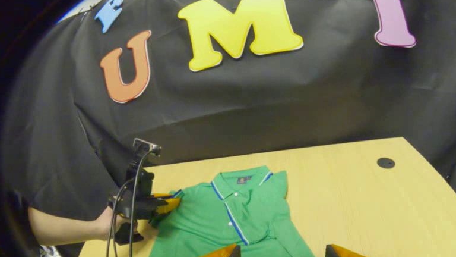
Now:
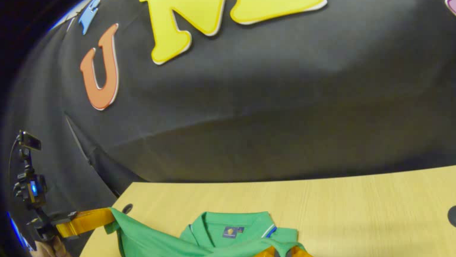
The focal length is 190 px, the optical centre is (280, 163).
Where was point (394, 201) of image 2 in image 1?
[342, 155]
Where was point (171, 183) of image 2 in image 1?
[182, 162]
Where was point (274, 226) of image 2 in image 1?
[271, 173]
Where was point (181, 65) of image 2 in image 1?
[211, 74]
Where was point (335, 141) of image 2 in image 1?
[304, 123]
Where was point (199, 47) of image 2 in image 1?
[226, 63]
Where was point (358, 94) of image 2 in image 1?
[316, 96]
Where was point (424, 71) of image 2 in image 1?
[354, 81]
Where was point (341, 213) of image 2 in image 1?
[311, 162]
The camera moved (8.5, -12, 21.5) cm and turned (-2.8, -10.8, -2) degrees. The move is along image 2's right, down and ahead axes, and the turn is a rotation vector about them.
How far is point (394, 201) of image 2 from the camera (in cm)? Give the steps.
Same point in image 1: (342, 155)
Lens distortion: too large to triangulate
Depth by eye ≈ 28.5 cm
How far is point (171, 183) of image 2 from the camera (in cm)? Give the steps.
Same point in image 1: (182, 162)
Lens distortion: too large to triangulate
Depth by eye ≈ 50.6 cm
